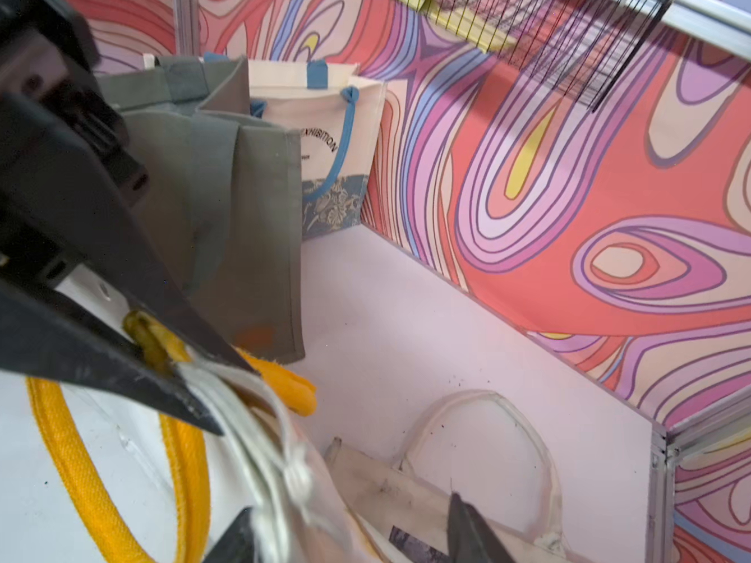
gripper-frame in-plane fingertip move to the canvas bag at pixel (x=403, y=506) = 5 centimetres right, then 31 centimetres down.
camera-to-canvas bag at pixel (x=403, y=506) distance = 45 centimetres.
